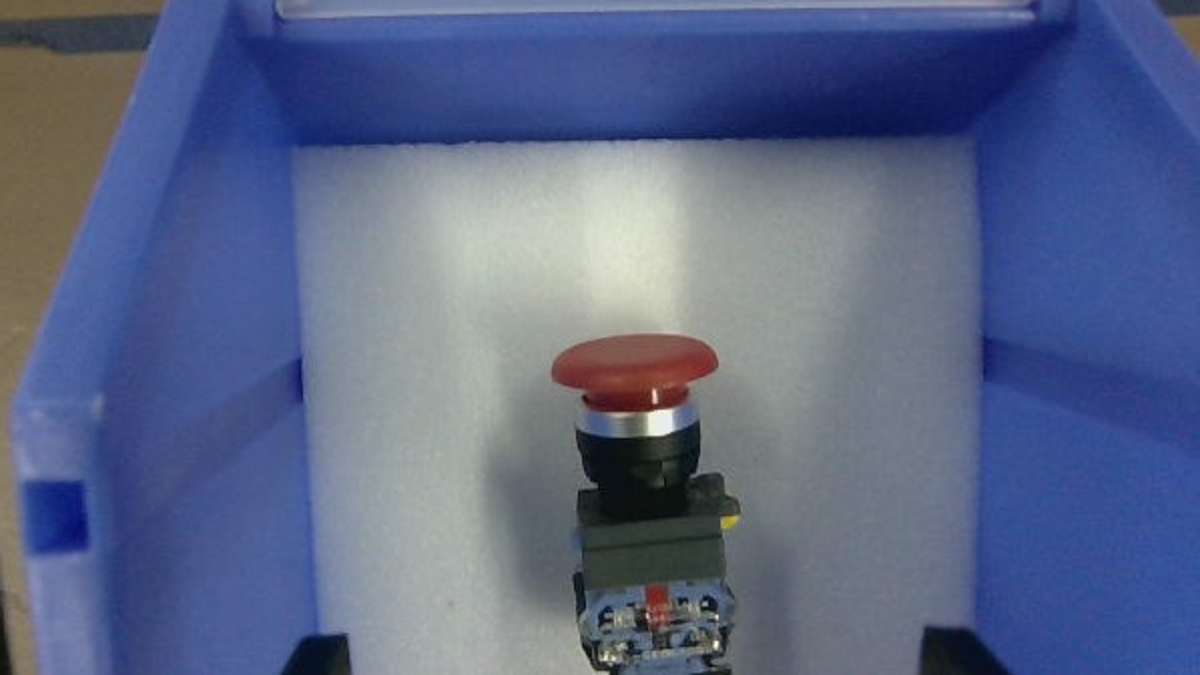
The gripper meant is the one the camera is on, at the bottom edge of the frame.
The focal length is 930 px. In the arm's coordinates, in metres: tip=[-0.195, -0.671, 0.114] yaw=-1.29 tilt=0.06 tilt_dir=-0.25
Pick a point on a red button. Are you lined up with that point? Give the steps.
Red button: pixel (627, 372)
Spot straight below the gripper: (608, 566)
Error right in the picture ≈ 0.004 m
Error up in the picture ≈ 0.045 m
Picture right, in the arm's axes = (cos(yaw), sin(yaw)) = (cos(-1.29), sin(-1.29)) = (0.277, -0.961)
Picture up, in the arm's axes = (-sin(yaw), cos(yaw)) = (0.961, 0.277)
Move = error right · picture right + error up · picture up = 0.004 · (0.277, -0.961) + 0.045 · (0.961, 0.277) = (0.044, 0.009) m
Goal = tip + move = (-0.195, -0.671) + (0.044, 0.009) = (-0.151, -0.662) m
Length of the move = √(0.044² + 0.009²) = 0.045 m
Lined up (within 0.02 m)? 0.045 ≥ 0.02, so no
